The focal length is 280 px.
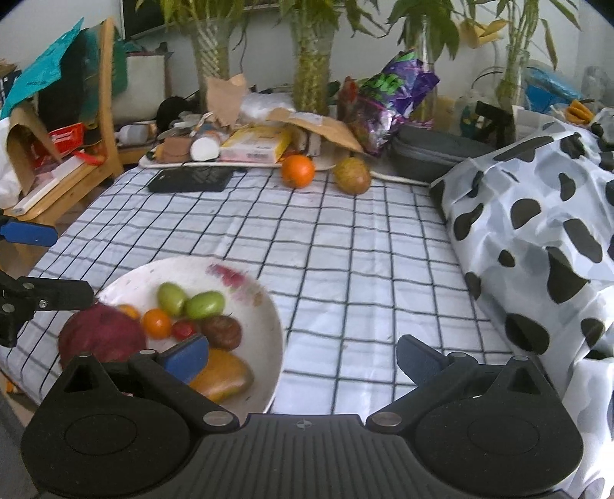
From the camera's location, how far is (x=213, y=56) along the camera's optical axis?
490 mm

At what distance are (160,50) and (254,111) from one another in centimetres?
84.4

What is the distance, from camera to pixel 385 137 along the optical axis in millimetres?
454

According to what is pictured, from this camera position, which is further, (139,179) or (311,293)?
(139,179)

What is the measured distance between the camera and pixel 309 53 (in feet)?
1.482

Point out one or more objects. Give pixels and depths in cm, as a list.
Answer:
- white plate (265, 306): 23.9 cm
- yellow-green mango (351, 175): 39.3 cm
- dark red fruit (102, 337): 16.0 cm
- grey case (434, 154): 38.3 cm
- cow-patterned cloth (537, 230): 26.9 cm

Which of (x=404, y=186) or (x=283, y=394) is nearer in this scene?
(x=283, y=394)

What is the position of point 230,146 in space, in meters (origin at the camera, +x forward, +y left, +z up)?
(0.484, 0.132, 0.222)

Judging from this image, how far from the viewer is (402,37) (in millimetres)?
476

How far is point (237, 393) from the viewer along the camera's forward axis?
0.617 feet

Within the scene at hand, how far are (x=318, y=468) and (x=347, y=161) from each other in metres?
0.413

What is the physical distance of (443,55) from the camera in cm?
74.5

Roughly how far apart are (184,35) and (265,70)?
41.4 centimetres

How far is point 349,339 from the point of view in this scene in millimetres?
246

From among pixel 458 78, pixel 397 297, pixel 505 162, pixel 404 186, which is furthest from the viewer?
pixel 458 78

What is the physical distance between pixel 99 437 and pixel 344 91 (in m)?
0.952

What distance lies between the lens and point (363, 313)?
0.266 meters

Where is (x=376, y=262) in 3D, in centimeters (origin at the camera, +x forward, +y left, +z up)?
(31.5, -8.2, 0.6)
